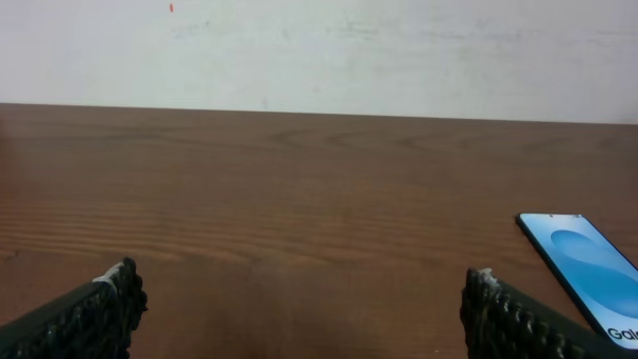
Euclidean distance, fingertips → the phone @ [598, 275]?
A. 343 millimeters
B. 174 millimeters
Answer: A. 343 millimeters
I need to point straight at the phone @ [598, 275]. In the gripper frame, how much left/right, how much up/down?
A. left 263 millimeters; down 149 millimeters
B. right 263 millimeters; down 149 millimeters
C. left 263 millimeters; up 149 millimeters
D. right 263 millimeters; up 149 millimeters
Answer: B. right 263 millimeters; down 149 millimeters
